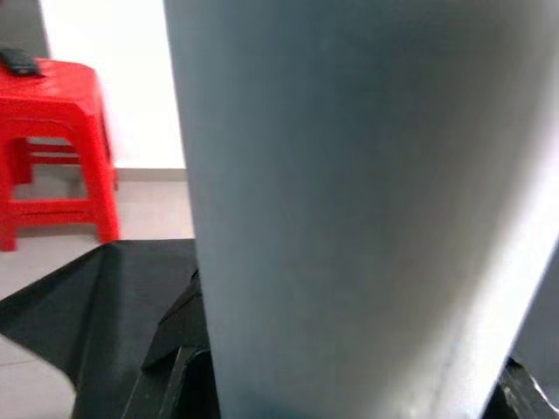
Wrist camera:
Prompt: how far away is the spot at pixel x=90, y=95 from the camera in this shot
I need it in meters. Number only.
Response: 0.809

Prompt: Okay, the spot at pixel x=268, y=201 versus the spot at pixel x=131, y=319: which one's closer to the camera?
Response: spot at pixel x=268, y=201

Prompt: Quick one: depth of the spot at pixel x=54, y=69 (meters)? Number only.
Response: 0.831

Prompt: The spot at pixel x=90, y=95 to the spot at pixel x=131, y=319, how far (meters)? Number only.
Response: 0.785

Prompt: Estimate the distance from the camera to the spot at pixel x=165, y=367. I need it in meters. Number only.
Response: 0.061

